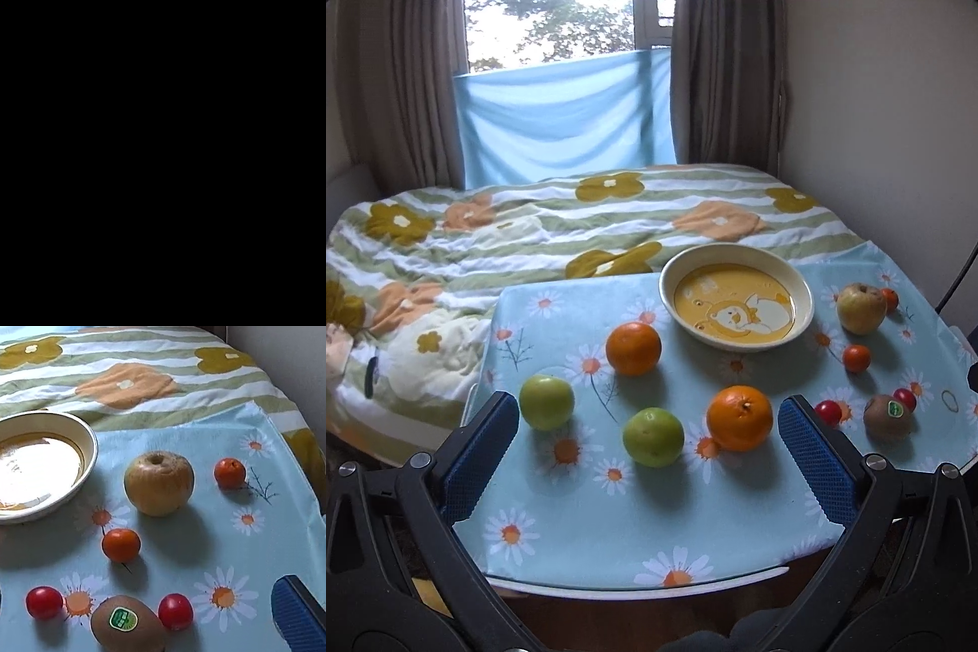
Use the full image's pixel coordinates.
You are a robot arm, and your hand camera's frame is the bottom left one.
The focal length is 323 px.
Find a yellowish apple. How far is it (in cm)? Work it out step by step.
Location: (158, 483)
Endpoints: (124, 484), (193, 484)
Size in pixels = 193 - 124 = 69 px
Real size ~ 7.0 cm
Distance from the camera = focal length * real size / size in pixels = 323 * 7.0 / 69 = 32.8 cm
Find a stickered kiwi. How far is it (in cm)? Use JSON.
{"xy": [127, 628], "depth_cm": 22.8}
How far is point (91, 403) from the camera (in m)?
0.806
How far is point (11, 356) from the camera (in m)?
1.077
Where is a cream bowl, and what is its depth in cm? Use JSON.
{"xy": [90, 439], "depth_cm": 39.7}
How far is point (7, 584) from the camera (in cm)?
29.2
